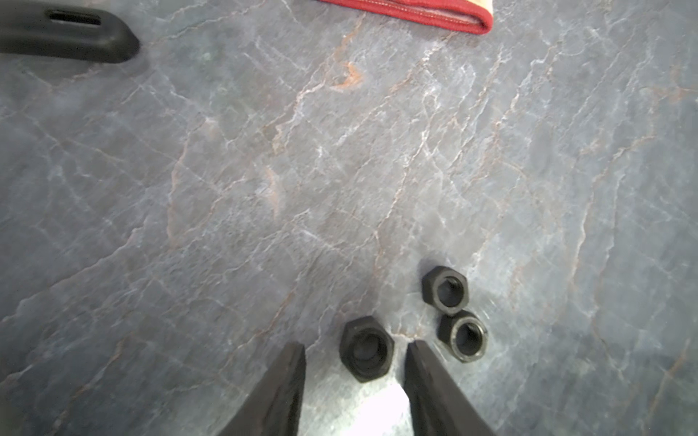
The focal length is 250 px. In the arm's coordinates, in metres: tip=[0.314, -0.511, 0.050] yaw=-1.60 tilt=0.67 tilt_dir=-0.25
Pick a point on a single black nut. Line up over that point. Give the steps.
Single black nut: pixel (366, 349)
Where the gripper would land: (343, 335)
Error right in the image ~ 0.012 m
Error up in the image ~ -0.008 m
Image right, in the arm's axes = (cos(yaw), sin(yaw)) = (cos(-1.60), sin(-1.60)) = (-0.029, -1.000)
Image up, in the arm's axes = (-sin(yaw), cos(yaw)) = (1.000, -0.029)
Move = error right * image right + error up * image up = 0.012 * (-0.029, -1.000) + (-0.008) * (1.000, -0.029) = (-0.008, -0.012) m
Goal = tip + move = (0.314, -0.511) + (-0.008, -0.012) = (0.306, -0.523) m
Distance to move = sqrt((-0.008)**2 + (-0.012)**2) = 0.014 m
Lined up before moving (within 0.02 m)? 0.014 < 0.02, so yes
